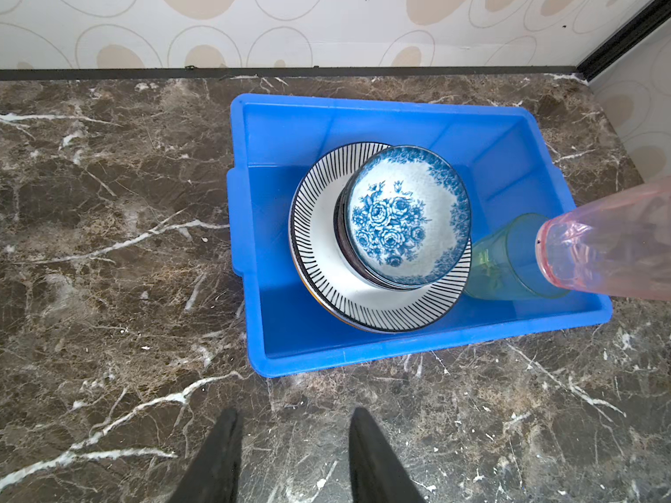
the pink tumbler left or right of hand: right
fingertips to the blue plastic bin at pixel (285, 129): 6 mm to the left, then 61 mm up, then 284 mm forward
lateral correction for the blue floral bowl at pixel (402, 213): 114 mm to the right
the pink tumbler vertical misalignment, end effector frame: 8 mm up
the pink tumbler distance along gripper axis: 113 mm
